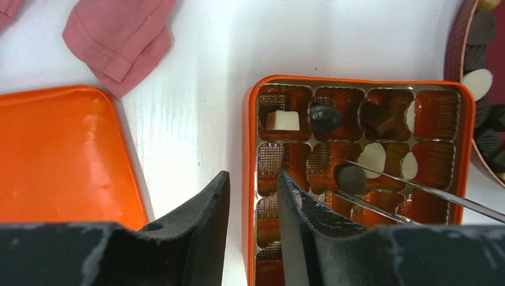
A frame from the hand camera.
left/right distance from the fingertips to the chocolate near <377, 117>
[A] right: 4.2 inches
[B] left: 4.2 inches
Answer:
[A]
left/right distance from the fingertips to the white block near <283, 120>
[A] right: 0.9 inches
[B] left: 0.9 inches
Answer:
[A]
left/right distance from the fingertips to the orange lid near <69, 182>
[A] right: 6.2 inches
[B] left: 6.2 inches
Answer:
[B]
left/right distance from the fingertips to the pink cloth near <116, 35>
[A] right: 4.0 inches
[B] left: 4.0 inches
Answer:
[B]
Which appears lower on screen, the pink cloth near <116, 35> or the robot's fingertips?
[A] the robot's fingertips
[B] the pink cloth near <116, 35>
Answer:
[A]
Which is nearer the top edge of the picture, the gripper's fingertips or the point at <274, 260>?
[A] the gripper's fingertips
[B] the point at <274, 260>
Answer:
[A]
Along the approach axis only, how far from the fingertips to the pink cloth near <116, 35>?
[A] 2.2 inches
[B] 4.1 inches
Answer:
[B]
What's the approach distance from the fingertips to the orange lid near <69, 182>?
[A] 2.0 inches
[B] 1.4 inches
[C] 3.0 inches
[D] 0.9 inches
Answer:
[B]
